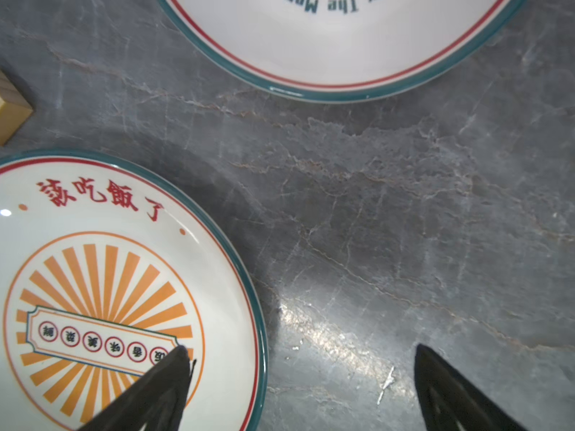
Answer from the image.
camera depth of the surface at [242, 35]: 12cm
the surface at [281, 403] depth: 15cm
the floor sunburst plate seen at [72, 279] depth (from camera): 15cm
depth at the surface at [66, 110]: 15cm
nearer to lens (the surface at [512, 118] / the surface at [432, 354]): The surface at [432, 354]
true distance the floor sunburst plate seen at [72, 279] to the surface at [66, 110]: 9cm
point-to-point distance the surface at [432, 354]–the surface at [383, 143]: 10cm
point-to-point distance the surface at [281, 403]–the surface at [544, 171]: 20cm
